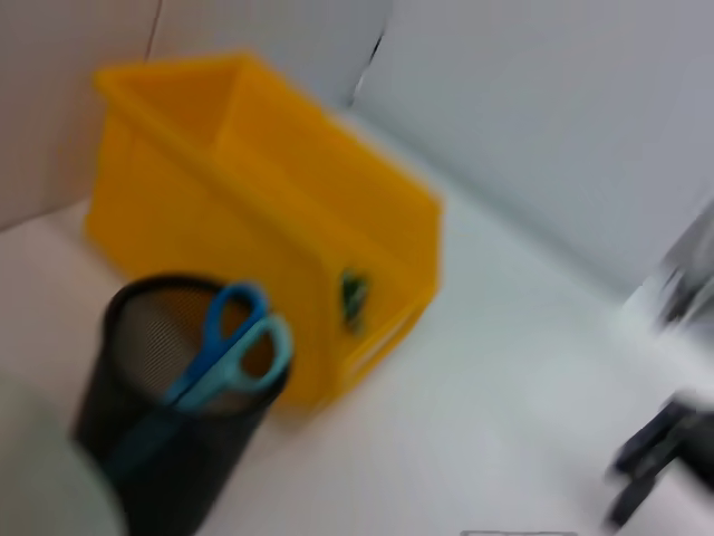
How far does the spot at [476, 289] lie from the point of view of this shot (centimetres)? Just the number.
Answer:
63.8
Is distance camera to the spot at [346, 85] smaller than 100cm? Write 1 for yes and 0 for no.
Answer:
1
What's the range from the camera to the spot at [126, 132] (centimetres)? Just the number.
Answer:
39.6
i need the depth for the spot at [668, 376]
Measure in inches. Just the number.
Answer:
26.3
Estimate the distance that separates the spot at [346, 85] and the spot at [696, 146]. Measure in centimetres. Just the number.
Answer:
37.5
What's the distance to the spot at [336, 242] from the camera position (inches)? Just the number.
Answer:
19.6
